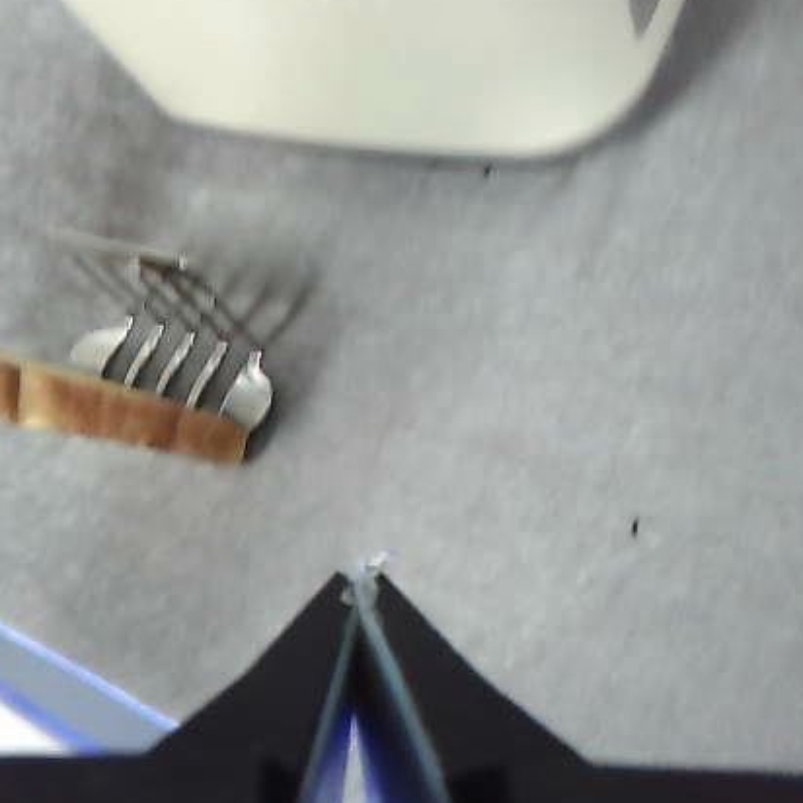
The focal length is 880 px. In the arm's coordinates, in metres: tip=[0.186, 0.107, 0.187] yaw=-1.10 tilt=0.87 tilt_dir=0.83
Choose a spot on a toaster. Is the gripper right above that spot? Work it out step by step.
Toaster: pixel (379, 43)
Spot straight below the gripper: (576, 715)
Gap right in the image: about -0.034 m
Gap up in the image: about 0.211 m
Image right, in the arm's axes = (cos(yaw), sin(yaw)) = (cos(-1.10), sin(-1.10)) = (0.454, -0.891)
Image up, in the arm's axes = (-sin(yaw), cos(yaw)) = (0.891, 0.454)
Move = gap right * image right + gap up * image up = -0.034 * (0.454, -0.891) + 0.211 * (0.891, 0.454) = (0.173, 0.126) m
Target = tip + move = (0.186, 0.107) + (0.173, 0.126) = (0.359, 0.233) m
Distance to move = sqrt(0.173^2 + 0.126^2) = 0.214 m
Lined up (within 0.02 m)? 0.214 >= 0.02, so no
